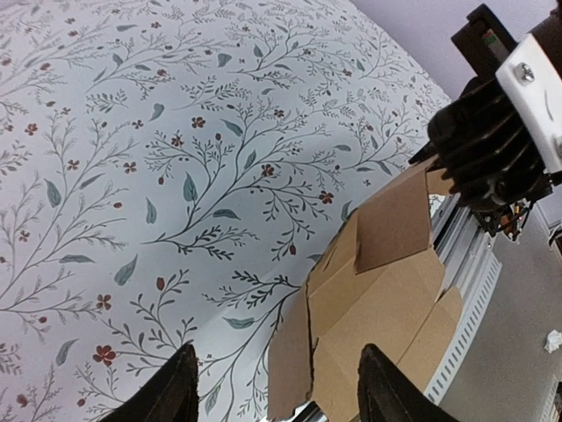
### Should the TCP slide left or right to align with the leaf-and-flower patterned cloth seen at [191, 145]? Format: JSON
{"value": "left"}

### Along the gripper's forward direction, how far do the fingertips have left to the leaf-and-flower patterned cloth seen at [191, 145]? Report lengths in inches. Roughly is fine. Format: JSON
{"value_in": 10}

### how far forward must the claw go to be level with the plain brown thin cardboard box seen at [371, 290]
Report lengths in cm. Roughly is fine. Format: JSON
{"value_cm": 17}

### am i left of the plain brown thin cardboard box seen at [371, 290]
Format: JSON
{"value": true}

